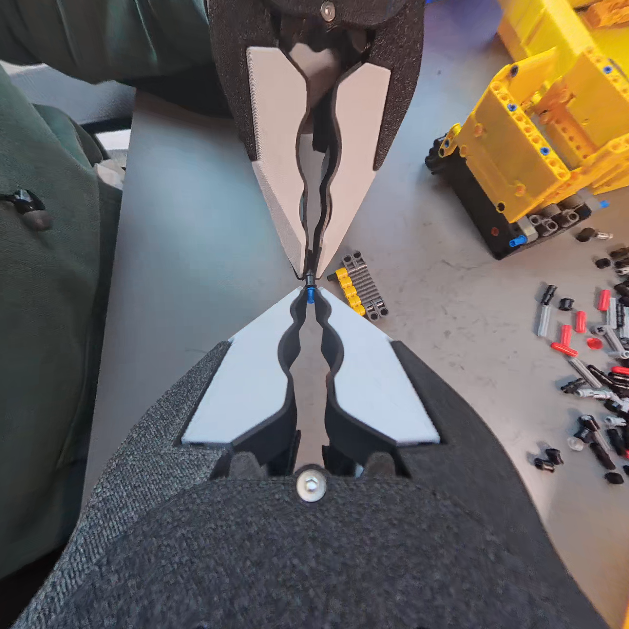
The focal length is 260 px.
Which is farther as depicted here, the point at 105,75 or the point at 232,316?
the point at 105,75

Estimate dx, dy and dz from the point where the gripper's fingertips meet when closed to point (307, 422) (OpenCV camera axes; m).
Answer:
(-0.005, 0.090, 0.032)

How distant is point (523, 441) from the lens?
179mm

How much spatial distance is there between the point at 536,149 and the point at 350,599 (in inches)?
7.98

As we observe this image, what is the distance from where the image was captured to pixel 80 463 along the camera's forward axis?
0.606 ft

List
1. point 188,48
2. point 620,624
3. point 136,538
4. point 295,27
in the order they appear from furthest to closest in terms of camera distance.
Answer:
1. point 188,48
2. point 620,624
3. point 295,27
4. point 136,538

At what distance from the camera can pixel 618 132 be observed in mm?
156

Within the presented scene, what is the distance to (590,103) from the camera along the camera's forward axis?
16.2 cm

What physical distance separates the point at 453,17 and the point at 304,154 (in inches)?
8.29

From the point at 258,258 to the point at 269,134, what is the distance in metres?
0.101

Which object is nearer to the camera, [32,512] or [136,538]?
[136,538]

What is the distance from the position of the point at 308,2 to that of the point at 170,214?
17.1 cm

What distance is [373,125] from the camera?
127 millimetres

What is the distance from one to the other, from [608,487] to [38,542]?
370mm

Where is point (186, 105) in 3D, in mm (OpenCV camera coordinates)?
(-114, -187, 235)

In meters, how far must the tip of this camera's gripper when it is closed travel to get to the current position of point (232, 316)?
0.081

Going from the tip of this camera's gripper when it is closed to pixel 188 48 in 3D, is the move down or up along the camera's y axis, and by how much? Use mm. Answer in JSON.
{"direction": "up", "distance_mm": 191}

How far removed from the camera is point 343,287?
198mm

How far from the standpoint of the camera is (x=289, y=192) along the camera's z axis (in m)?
0.131

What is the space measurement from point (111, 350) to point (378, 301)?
202 mm

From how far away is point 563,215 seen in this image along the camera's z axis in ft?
0.590

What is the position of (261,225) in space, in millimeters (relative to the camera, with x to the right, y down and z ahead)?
(-43, -73, 217)

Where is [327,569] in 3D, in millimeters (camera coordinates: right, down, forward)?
(2, 40, 41)

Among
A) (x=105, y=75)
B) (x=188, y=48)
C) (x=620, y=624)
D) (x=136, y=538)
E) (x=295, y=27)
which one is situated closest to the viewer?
(x=136, y=538)

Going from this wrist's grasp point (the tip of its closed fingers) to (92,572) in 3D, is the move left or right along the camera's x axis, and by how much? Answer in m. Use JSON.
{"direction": "left", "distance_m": 0.035}

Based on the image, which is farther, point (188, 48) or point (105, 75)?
point (105, 75)

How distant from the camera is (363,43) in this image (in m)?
0.114
